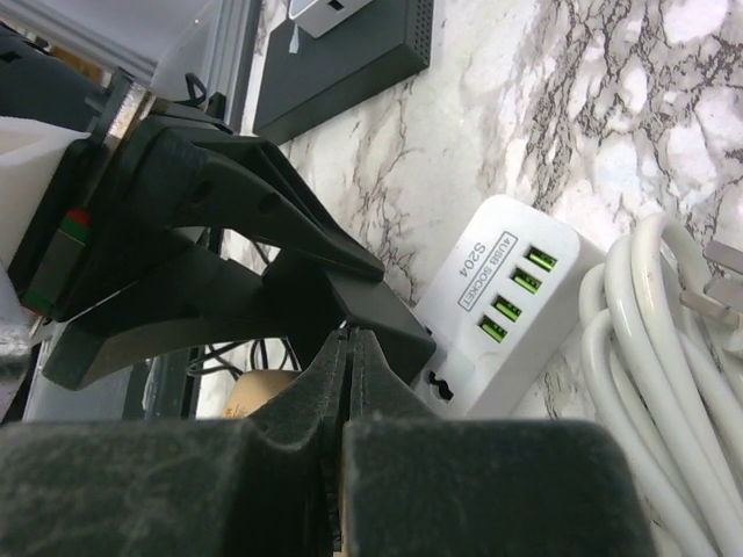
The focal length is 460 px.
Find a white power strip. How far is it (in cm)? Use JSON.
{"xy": [499, 306], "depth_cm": 17.3}
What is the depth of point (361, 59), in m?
0.283
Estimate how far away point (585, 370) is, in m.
0.131
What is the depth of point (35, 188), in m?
0.103
